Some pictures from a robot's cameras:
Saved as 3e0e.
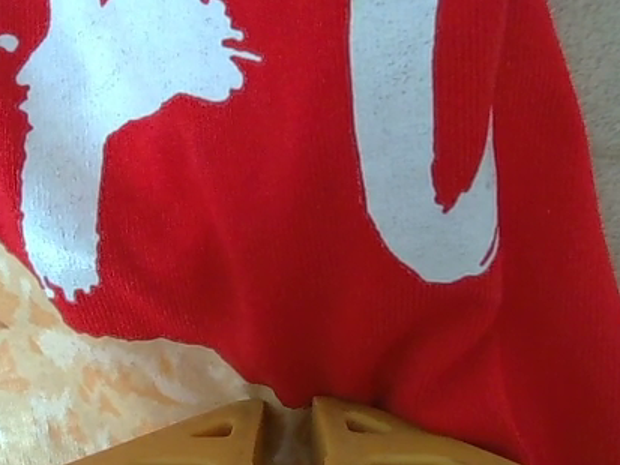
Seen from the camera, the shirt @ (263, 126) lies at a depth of seven centimetres.
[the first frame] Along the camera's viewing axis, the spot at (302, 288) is seven centimetres out.
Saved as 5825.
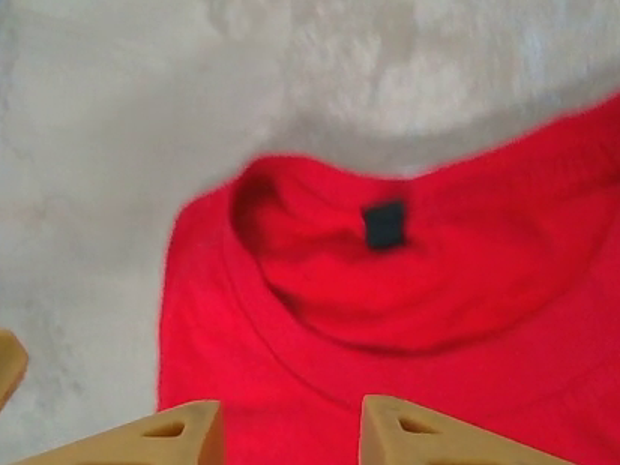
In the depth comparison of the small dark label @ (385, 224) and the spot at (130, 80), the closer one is the small dark label @ (385, 224).
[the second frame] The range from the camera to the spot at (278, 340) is twenty-three centimetres.
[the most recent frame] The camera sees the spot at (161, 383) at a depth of thirty centimetres.
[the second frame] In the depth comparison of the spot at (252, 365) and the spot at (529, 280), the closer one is the spot at (529, 280).
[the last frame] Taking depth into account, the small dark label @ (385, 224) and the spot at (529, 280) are five centimetres apart.
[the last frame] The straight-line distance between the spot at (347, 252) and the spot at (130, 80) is twenty-six centimetres.
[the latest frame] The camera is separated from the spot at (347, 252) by twenty-two centimetres.
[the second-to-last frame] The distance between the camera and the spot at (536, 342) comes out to eight centimetres.
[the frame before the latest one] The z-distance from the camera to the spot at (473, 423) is eight centimetres.
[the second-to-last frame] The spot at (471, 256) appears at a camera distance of seven centimetres.
